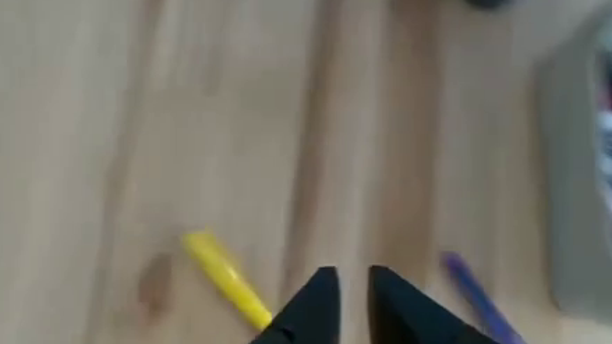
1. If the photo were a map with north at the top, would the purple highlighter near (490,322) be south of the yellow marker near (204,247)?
Yes
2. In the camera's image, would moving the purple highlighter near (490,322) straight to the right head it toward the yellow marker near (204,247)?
No
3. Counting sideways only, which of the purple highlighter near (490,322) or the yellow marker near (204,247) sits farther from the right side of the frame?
The yellow marker
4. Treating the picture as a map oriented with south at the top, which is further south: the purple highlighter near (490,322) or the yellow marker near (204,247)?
The yellow marker
